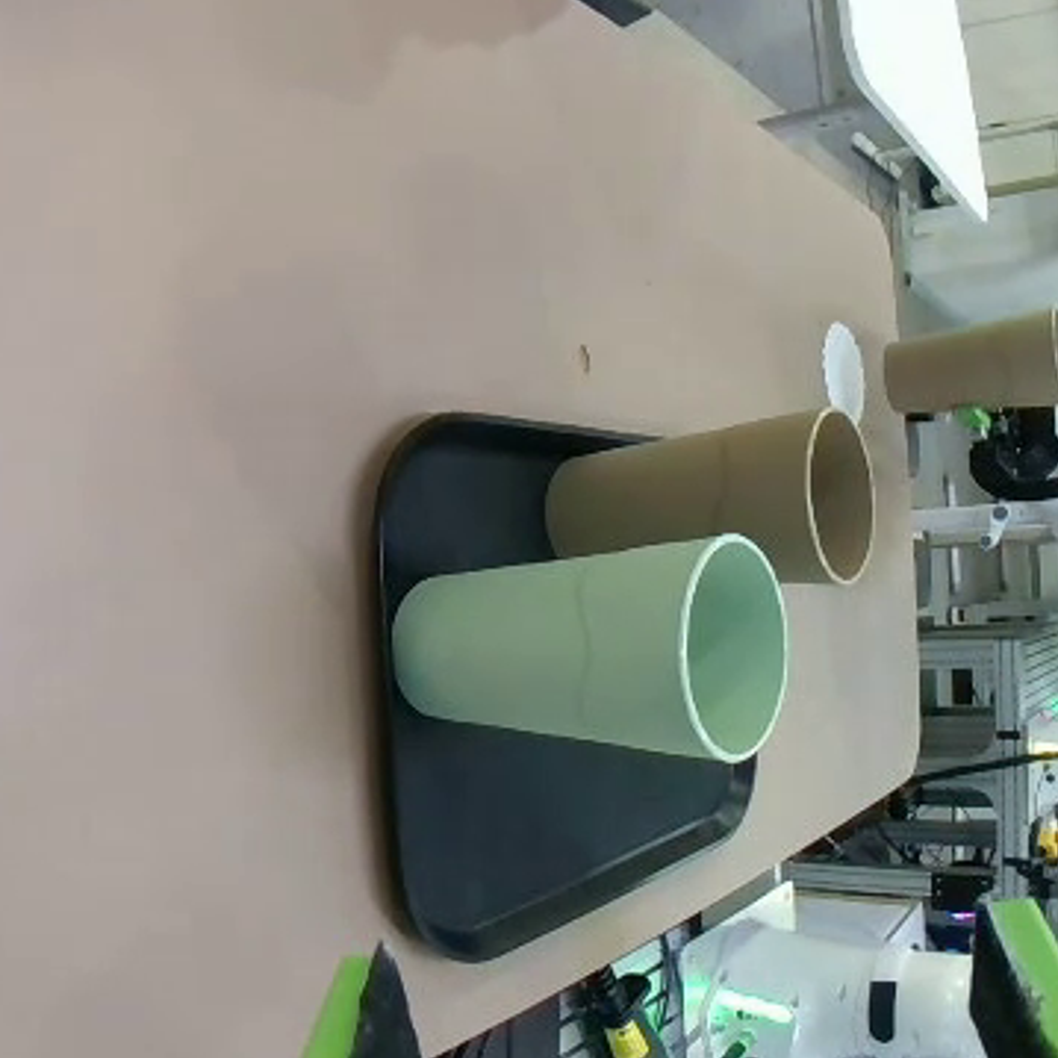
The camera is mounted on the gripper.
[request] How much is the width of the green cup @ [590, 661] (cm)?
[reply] Looks like 7.1 cm.
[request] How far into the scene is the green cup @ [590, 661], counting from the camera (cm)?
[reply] About 39.6 cm from the camera.
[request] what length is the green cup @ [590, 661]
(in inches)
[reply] Looks like 6.8 in.
